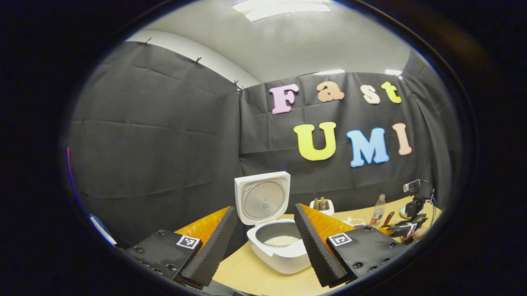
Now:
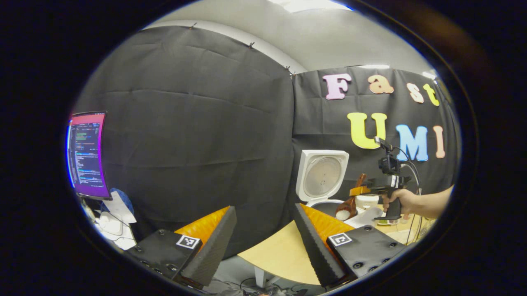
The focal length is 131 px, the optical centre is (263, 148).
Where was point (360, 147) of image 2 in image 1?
[309, 160]
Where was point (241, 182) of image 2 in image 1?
[191, 208]
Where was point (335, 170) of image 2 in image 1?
[277, 192]
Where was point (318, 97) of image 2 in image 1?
[263, 112]
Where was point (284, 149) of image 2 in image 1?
[231, 170]
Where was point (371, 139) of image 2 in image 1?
[321, 149]
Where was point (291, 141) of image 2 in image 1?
[239, 161]
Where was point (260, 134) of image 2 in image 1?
[203, 157]
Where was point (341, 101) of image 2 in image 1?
[287, 114]
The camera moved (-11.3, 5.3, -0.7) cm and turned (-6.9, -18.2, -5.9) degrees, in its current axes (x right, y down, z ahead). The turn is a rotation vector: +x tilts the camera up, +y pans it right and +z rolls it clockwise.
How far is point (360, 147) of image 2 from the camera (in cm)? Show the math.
Same point in image 1: (309, 160)
Lens distortion: too large to triangulate
Depth ≈ 83.0 cm
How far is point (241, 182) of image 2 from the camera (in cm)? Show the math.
Same point in image 1: (191, 208)
Lens distortion: too large to triangulate
Depth ≈ 84.7 cm
